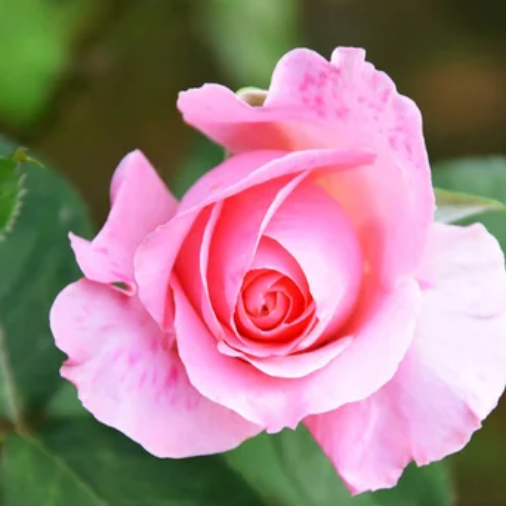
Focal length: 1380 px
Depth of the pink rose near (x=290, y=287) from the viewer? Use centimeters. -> 23.3 centimeters
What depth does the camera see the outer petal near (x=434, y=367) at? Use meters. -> 0.227 meters
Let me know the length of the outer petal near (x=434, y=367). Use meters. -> 0.046 meters
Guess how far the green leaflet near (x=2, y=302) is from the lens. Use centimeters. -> 30.3 centimeters
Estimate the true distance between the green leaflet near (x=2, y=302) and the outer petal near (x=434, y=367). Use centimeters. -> 11.4 centimeters
